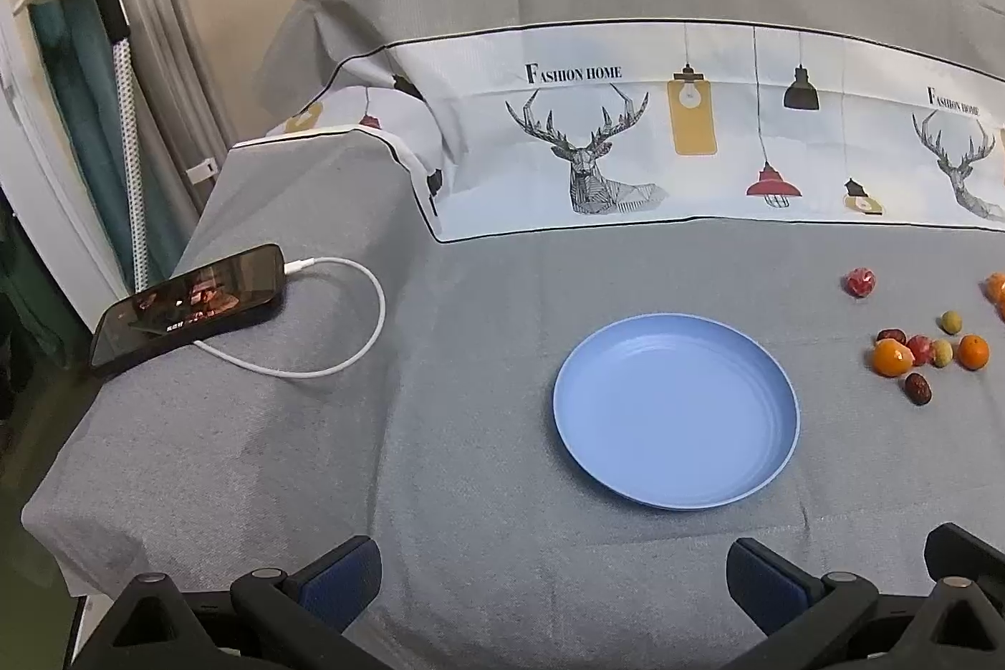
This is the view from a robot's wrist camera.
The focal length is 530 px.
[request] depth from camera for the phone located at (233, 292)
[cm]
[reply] 31 cm.
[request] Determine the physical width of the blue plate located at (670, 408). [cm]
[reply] 20 cm.
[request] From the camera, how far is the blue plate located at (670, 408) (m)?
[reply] 0.43 m.
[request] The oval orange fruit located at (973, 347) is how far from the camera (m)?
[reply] 0.43 m.
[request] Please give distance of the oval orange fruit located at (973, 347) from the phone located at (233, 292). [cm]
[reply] 67 cm.
